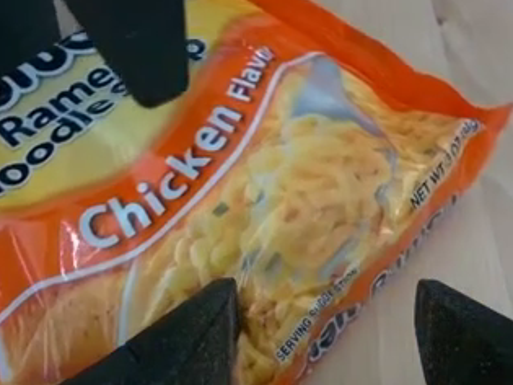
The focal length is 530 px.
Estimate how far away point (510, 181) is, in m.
0.16
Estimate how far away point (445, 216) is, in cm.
15.1
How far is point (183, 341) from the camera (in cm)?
7.6
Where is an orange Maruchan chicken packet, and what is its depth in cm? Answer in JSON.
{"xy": [75, 203], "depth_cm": 12.3}
